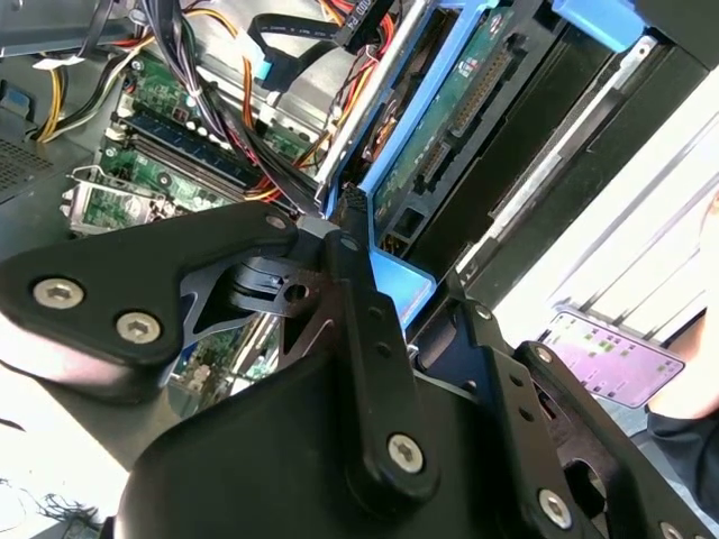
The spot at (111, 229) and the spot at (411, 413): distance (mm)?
371 millimeters
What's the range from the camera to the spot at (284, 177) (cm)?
28.0 centimeters
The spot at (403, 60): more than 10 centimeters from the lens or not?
yep
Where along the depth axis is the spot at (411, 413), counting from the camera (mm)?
70 millimeters
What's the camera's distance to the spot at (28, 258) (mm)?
66 millimeters
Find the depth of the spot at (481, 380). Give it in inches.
3.7 inches
